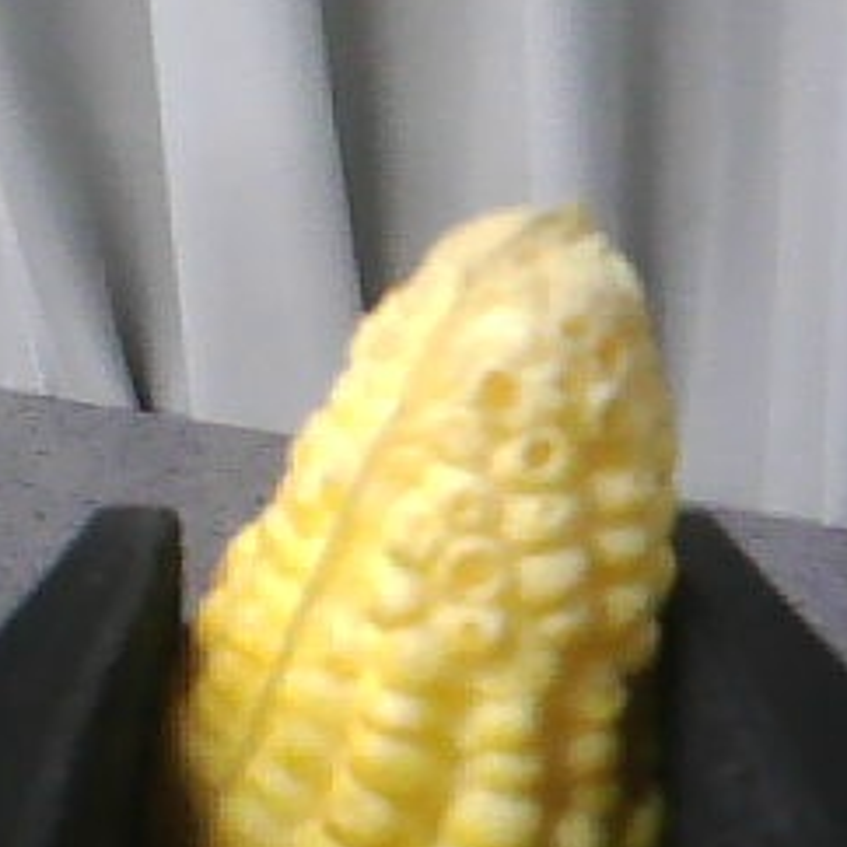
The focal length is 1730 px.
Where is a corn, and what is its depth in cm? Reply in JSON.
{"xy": [414, 799], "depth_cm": 9.3}
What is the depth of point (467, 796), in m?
0.093
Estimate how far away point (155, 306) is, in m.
0.833
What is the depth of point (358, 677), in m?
0.095
